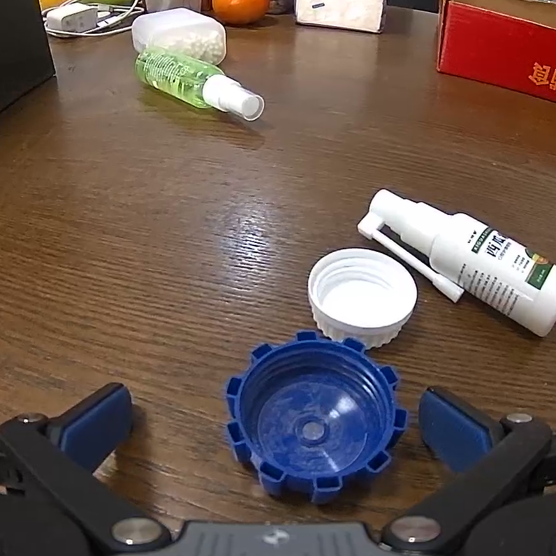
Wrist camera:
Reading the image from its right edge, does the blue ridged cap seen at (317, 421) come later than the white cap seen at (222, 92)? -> No.
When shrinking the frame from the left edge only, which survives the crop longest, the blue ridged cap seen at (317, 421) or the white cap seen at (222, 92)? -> The blue ridged cap.
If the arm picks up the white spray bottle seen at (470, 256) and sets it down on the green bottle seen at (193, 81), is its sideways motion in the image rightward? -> No.
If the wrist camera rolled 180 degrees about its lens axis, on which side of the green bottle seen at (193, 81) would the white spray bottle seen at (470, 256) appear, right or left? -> Left.
